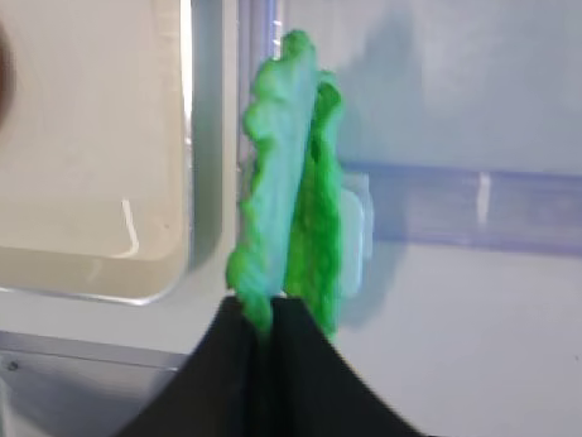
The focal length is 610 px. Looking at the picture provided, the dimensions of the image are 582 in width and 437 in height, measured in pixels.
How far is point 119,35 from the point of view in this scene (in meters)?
0.254

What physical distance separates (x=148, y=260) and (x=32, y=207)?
0.060m

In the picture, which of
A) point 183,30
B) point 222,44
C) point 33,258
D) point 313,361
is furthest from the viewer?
point 33,258

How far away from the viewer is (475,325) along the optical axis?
0.281 metres

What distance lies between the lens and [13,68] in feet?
0.866

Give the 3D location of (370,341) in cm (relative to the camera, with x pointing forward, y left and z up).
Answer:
(29.0, -3.7, -5.7)

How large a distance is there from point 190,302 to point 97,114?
0.317ft

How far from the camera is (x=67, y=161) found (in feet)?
0.901

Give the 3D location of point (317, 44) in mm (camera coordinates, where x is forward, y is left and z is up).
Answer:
(250, -11, 70)

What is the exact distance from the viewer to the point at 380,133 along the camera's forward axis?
0.258 m

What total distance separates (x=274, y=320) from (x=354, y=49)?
0.167 m

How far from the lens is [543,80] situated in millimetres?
245

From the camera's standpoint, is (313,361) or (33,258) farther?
(33,258)

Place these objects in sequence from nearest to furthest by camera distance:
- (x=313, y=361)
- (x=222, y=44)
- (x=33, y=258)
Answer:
(x=313, y=361), (x=222, y=44), (x=33, y=258)

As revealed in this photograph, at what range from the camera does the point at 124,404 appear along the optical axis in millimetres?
585

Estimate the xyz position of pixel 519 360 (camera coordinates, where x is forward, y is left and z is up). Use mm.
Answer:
(284, -102, -64)

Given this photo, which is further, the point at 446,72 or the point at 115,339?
the point at 115,339

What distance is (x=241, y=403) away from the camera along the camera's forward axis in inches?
3.25

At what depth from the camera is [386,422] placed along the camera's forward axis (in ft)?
0.250

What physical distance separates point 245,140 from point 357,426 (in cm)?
20.1

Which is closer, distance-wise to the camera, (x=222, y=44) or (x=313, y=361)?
(x=313, y=361)

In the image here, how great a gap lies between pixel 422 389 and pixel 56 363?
1.332 ft

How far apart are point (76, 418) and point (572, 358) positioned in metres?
0.476
